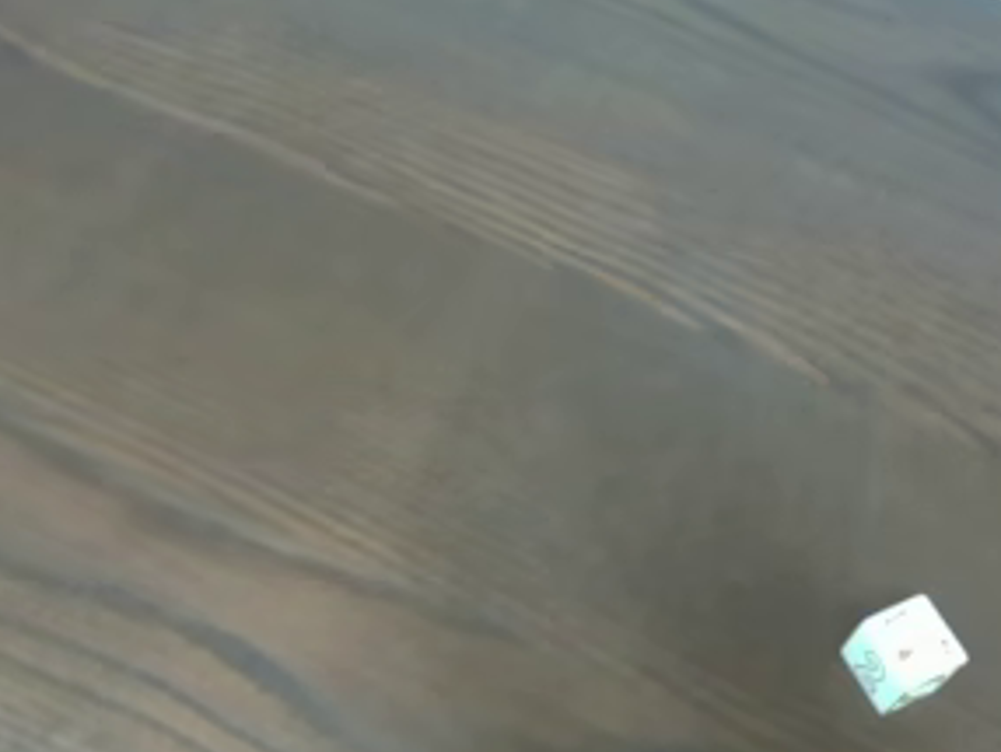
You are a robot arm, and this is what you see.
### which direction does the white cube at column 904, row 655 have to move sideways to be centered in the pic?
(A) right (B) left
(B) left

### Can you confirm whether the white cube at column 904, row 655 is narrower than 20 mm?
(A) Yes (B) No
(B) No

